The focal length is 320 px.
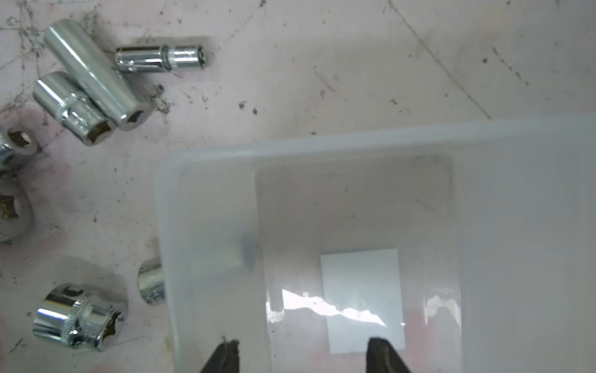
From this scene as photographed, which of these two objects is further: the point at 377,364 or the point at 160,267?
the point at 160,267

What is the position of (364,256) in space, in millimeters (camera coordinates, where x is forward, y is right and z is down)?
(152, 31, 30)

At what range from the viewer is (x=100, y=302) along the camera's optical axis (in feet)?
0.49

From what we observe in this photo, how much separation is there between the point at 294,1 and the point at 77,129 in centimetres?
10.8

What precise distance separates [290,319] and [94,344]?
0.286 feet

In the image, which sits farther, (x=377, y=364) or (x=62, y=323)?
(x=62, y=323)

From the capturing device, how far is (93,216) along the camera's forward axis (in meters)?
0.16

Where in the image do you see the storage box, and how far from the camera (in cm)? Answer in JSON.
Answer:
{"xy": [391, 133], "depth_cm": 14.4}

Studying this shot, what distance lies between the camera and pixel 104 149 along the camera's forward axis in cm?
15.5

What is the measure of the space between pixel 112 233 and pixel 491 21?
19.7cm

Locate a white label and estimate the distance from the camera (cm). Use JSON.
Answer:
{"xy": [361, 297], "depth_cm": 15.4}

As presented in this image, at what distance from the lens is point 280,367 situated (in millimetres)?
162

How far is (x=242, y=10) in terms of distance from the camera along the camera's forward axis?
0.466 feet

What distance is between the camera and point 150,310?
164 millimetres

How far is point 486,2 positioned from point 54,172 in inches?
8.36

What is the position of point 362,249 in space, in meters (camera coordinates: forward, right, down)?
(0.152, 0.030, 0.027)

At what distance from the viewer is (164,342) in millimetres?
166

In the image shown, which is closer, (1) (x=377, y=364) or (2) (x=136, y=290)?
(1) (x=377, y=364)

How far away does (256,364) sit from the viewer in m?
0.16
